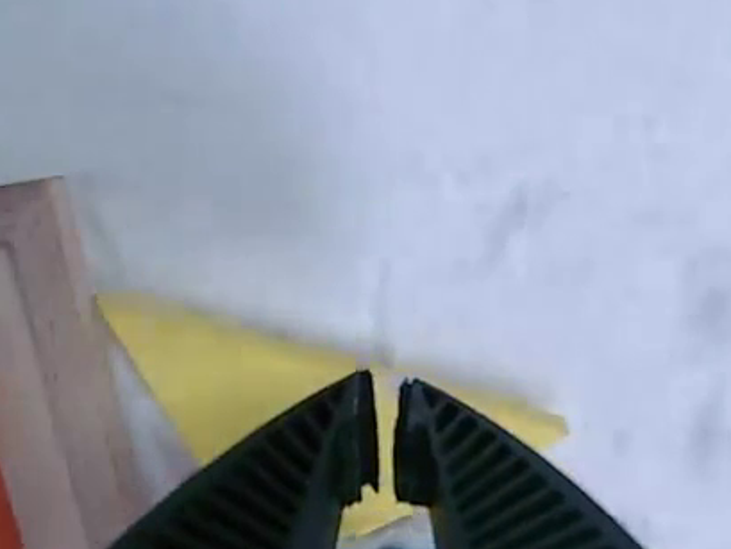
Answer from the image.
The depth of the spot at pixel (562, 52) is 15.0 centimeters.
Of the spot at pixel (483, 528) and the spot at pixel (454, 117), the one in front from the camera's view is the spot at pixel (483, 528).
The Euclidean distance from the spot at pixel (454, 117) to the spot at pixel (342, 354) measures 5.3 centimeters.
From where the picture was taken, the spot at pixel (342, 354) is about 16.6 centimeters away.
The real-world distance between the spot at pixel (129, 281) and the spot at pixel (562, 52) is approximately 9.8 centimeters.
The range from the camera to the spot at pixel (129, 281) is 17.0 centimeters.
